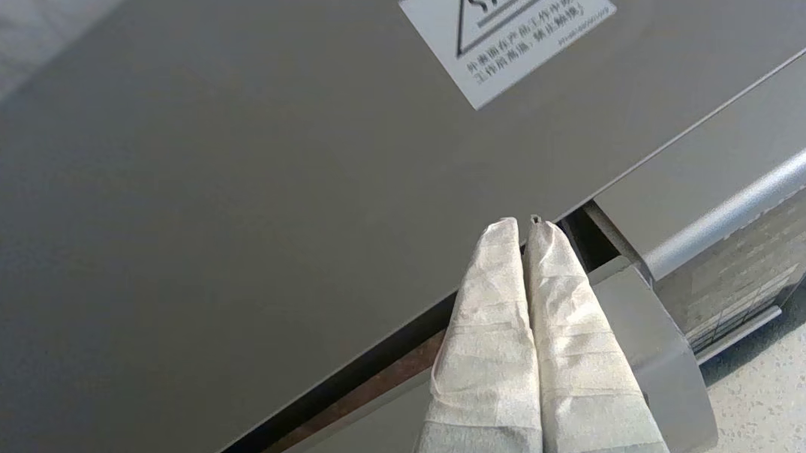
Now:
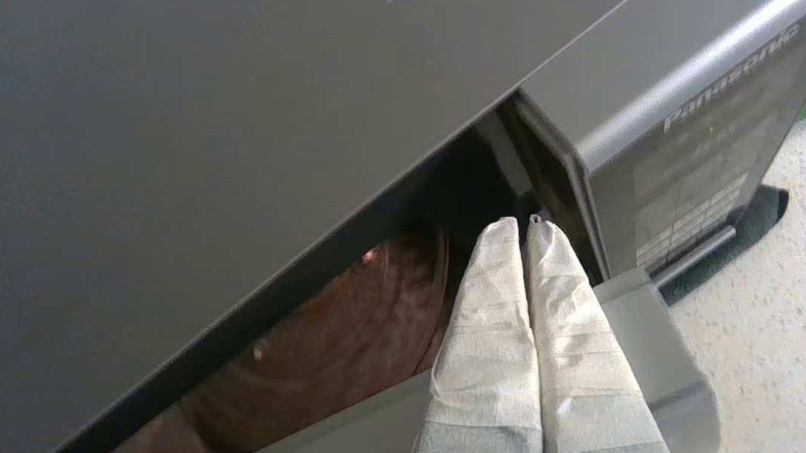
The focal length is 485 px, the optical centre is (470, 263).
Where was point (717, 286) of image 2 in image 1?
[762, 364]
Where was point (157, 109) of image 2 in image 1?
[259, 191]
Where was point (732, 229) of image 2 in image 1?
[778, 310]
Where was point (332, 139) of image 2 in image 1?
[420, 232]
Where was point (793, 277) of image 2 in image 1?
out of view
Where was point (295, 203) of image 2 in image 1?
[383, 289]
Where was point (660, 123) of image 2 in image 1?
[721, 236]
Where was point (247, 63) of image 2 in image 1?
[343, 157]
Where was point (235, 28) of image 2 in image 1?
[333, 125]
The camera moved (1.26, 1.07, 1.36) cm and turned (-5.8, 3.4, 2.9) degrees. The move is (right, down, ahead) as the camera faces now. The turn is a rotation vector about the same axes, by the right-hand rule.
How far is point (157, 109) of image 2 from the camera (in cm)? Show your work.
In image 1: (259, 191)
Lens distortion: small
Without the rotation = (259, 191) rotated by (5.8, -3.4, -2.9) degrees = (214, 149)
Disparity in x = 214 − 157 = 57 px
Pixels from centre = 214 − 470 = -256 px
Depth = (focal length × move right − pixels from centre × move ahead) ÷ disparity = (485 × 1.26 − (-256) × 1.36) ÷ 57 = (611.1 − (-348.16)) ÷ 57 = 959.26 ÷ 57 = 16.8 cm
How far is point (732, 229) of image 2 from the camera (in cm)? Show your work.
In image 1: (778, 310)
Lens distortion: small
Without the rotation = (778, 310) rotated by (5.8, -3.4, -2.9) degrees = (739, 246)
Disparity in y = 246 − 229 = 17 px
Pixels from centre = 246 − 263 = -17 px
Depth = (focal length × move down − pixels from centre × move ahead) ÷ disparity = (485 × 1.07 − (-17) × 1.36) ÷ 17 = (518.95 − (-23.12)) ÷ 17 = 542.07 ÷ 17 = 31.9 cm
